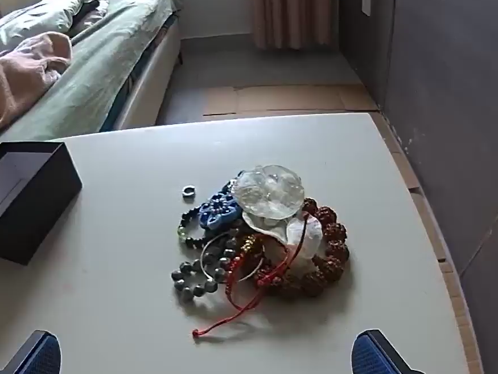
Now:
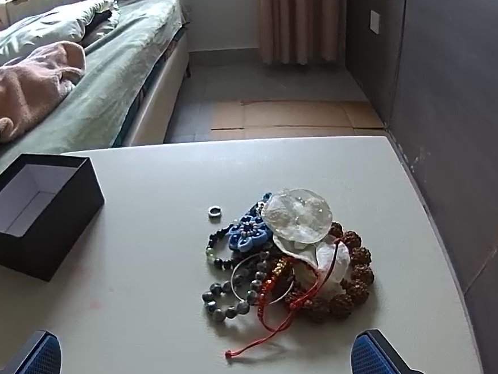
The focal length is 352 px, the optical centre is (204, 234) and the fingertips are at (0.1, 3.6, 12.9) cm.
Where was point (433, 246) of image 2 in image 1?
[416, 223]
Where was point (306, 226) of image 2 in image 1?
[277, 202]
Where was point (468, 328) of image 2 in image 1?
[453, 308]
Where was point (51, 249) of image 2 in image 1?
[27, 233]
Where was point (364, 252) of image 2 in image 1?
[339, 228]
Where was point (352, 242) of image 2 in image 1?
[326, 217]
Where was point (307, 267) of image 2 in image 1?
[277, 243]
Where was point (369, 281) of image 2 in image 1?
[343, 258]
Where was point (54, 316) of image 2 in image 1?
[30, 299]
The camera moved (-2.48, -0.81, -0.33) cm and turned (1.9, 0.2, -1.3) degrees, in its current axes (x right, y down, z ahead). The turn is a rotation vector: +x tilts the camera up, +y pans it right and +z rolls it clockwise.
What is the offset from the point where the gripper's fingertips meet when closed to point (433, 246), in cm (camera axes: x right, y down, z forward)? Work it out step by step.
Match in image 1: (416, 223)
Lens distortion: too large to triangulate
Estimated depth ≈ 26.6 cm
Right of the camera ≈ 20.6 cm
Down from the camera ≈ 1.1 cm
From the fingertips = (right, down, depth) − fingertips = (20.6, 1.1, 26.6) − (0.1, 3.6, 12.9) = (20.5, -2.5, 13.7) cm
Would the fingertips close on that exact spot? no
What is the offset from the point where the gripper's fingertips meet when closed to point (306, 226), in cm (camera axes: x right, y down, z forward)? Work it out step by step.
Match in image 1: (277, 202)
Lens distortion: small
Corrected for the turn = (277, 202) rotated by (-1.9, -0.2, 1.3) degrees = (276, 215)
Disparity in x = 276 − 306 = -30 px
Pixels from centre = 276 − 204 = 72 px
Depth = (focal length × move right − pixels from centre × move ahead) ÷ disparity = (352 × (-2.48) − 72 × (-0.33)) ÷ (-30) = (-872.96 − (-23.76)) ÷ (-30) = -849.2 ÷ (-30) = 28.3 cm
Right of the camera ≈ 8.4 cm
Down from the camera ≈ -0.6 cm
From the fingertips = (right, down, depth) − fingertips = (8.4, -0.6, 28.3) − (0.1, 3.6, 12.9) = (8.3, -4.2, 15.4) cm
Would the fingertips close on that exact spot? no
